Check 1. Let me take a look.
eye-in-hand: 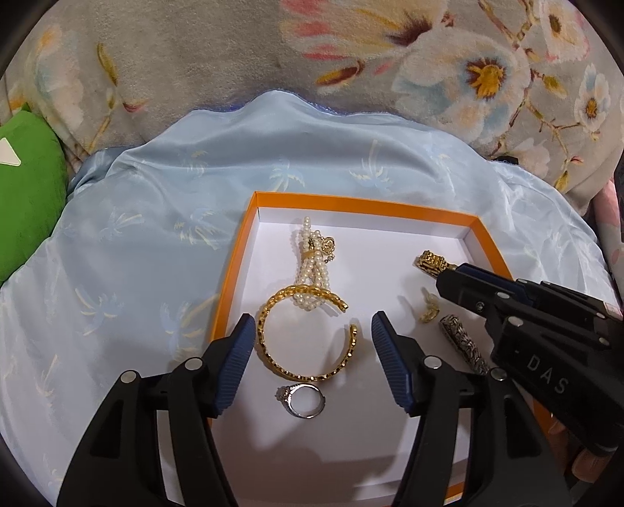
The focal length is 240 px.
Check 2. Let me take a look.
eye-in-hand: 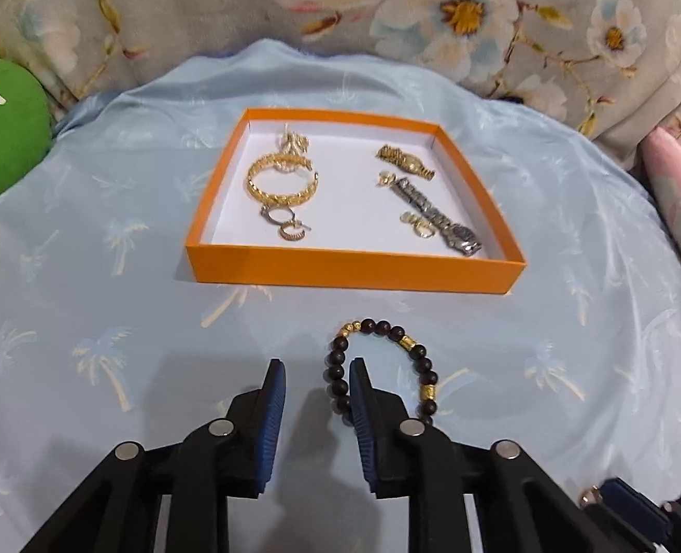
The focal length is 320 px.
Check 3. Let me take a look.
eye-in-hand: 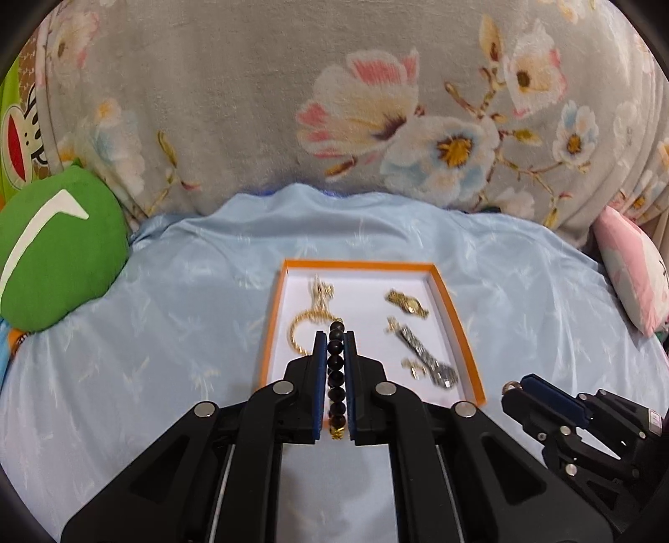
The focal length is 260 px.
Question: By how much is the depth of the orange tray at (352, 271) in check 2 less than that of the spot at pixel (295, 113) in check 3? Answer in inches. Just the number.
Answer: 5.5

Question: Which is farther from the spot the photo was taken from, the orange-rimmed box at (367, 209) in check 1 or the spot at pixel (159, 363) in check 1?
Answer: orange-rimmed box at (367, 209) in check 1

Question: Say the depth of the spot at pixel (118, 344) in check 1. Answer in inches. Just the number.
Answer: 4.4

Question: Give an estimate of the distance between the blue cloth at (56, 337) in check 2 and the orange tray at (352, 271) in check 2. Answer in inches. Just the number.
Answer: 7.3

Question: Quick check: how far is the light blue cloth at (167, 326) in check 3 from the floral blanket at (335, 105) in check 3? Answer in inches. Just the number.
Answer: 14.4

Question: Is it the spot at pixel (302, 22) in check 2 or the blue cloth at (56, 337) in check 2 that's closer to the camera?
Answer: blue cloth at (56, 337) in check 2

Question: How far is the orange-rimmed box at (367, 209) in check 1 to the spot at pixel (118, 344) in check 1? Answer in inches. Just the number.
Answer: 8.3

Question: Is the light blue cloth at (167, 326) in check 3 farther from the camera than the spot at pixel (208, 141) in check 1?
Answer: Yes.

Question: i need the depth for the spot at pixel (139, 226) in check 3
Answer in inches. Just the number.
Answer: 15.8

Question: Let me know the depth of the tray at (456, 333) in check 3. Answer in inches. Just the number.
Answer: 10.4

